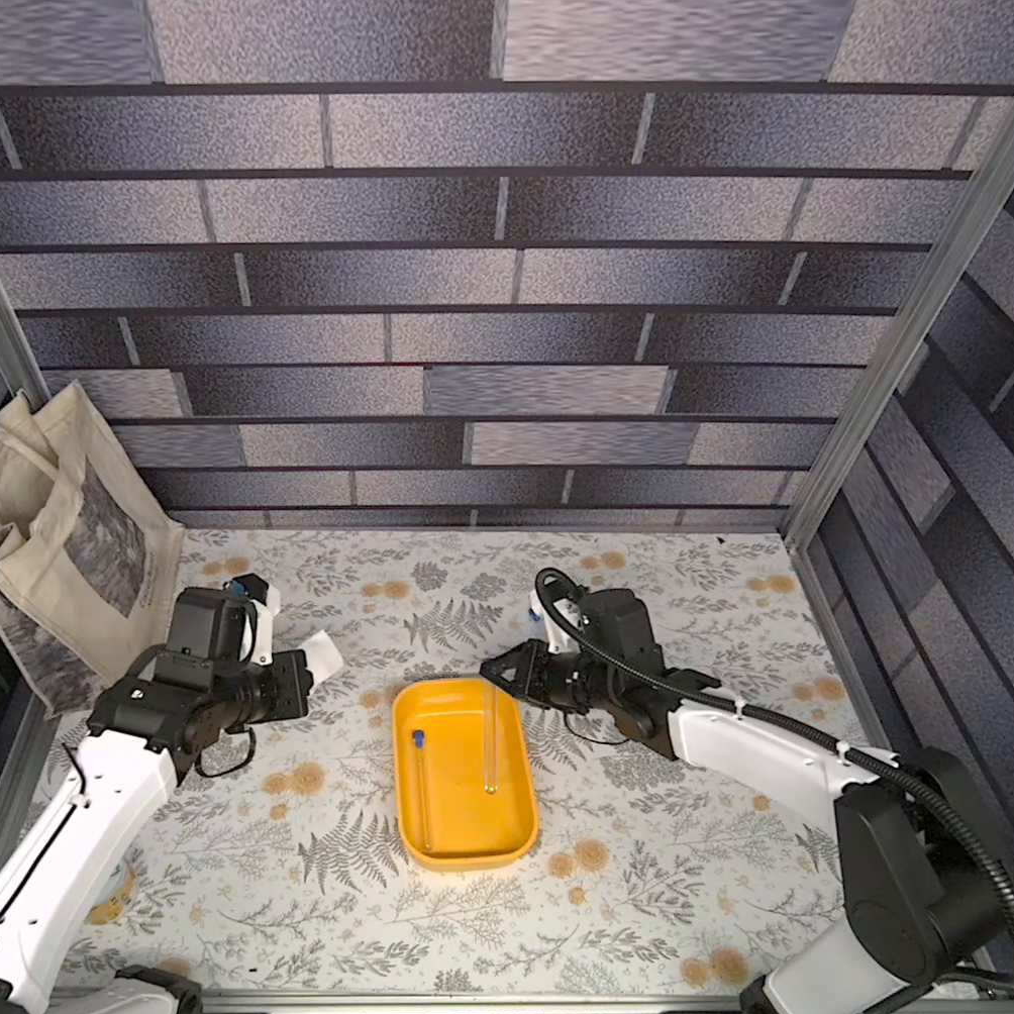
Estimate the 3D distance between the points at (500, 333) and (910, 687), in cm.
73.5
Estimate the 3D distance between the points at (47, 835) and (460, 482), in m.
0.876
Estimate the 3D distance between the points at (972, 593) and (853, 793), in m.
0.566
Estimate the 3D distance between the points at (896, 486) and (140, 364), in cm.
107.3
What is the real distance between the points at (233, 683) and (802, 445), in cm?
96.8
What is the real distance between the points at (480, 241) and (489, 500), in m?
0.429
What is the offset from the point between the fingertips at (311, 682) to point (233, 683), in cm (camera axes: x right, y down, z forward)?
-4.9, -1.7, -15.4
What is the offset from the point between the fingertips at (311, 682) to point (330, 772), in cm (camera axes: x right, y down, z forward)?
0.5, 13.5, 15.0
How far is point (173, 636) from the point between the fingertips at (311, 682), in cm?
23.2
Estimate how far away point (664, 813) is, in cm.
92.7
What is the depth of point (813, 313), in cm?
98.3
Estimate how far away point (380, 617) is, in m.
1.124
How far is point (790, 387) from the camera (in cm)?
107.3
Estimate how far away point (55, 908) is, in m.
0.437
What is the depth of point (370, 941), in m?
0.829
